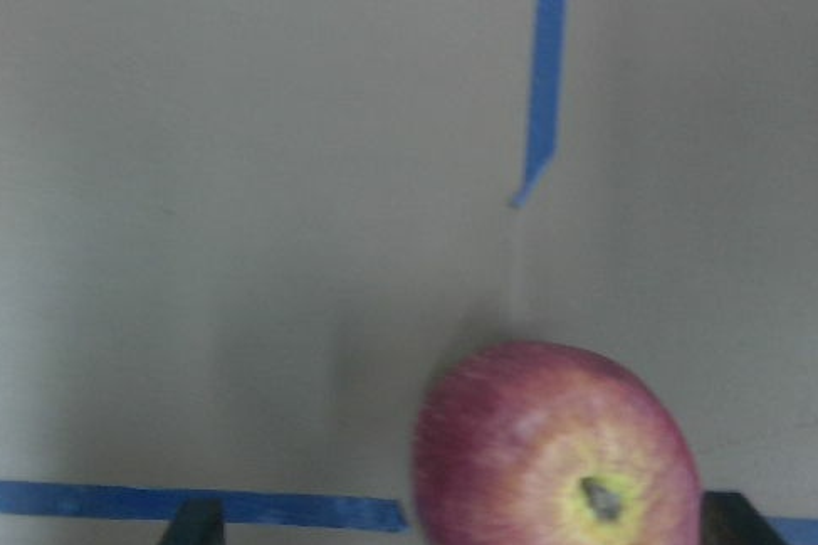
Q1. Say whether the red apple is less than 20 millimetres from the pincer tips. Return a boolean.
A1. false

